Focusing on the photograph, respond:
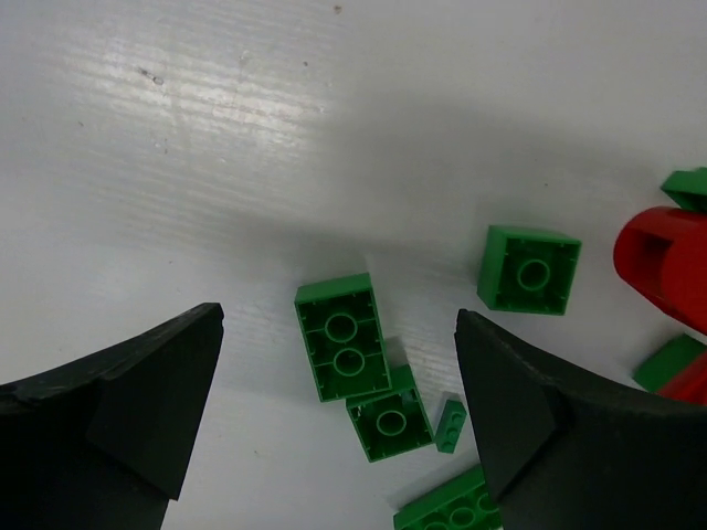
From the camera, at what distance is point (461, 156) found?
0.590ft

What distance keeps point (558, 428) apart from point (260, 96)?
15.5 centimetres

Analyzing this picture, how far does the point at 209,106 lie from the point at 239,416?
0.143 metres

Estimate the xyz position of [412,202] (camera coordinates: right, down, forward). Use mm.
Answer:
(25, -28, 185)

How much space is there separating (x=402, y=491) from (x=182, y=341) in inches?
6.43

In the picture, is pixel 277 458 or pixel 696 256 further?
pixel 277 458

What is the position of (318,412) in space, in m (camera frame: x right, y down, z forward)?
(-0.017, 0.070, 0.212)

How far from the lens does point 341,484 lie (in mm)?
225

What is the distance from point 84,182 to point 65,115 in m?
0.027

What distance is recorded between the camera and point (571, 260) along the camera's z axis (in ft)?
0.557

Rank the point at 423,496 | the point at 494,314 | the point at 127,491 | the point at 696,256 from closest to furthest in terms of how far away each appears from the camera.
the point at 127,491
the point at 696,256
the point at 494,314
the point at 423,496

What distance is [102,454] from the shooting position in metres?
0.081

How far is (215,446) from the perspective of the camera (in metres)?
0.216

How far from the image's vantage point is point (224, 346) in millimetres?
201

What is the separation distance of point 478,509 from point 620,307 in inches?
4.78

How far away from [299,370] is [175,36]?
0.490 ft

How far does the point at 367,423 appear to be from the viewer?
194mm

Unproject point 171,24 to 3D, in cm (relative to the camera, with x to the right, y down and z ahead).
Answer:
(-6.9, -9.3, 16.4)

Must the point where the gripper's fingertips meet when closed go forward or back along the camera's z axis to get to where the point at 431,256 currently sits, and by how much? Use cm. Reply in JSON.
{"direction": "forward", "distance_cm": 4.2}

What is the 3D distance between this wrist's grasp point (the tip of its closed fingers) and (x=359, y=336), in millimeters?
38

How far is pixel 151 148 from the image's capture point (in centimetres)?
17.6

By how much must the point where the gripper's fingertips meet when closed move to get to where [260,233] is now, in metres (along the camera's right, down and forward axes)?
(-0.034, -0.032, 0.037)

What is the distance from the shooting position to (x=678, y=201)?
184 millimetres

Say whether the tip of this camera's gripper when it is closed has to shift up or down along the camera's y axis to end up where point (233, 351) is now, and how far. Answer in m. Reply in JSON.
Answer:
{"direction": "down", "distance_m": 0.022}

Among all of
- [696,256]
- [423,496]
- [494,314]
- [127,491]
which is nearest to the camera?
[127,491]

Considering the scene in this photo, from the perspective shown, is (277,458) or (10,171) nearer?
(10,171)
